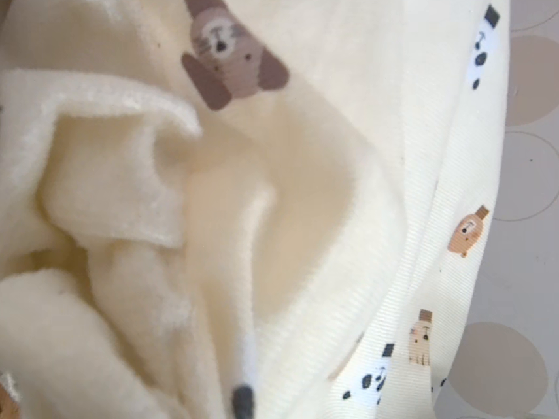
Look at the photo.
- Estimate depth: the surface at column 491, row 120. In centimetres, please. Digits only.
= 26.0
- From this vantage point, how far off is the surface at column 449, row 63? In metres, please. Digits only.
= 0.193
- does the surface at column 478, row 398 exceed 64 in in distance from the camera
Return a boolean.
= false
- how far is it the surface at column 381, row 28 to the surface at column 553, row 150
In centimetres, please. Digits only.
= 58.1
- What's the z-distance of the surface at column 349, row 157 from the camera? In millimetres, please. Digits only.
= 105
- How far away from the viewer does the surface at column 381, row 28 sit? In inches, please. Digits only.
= 5.2
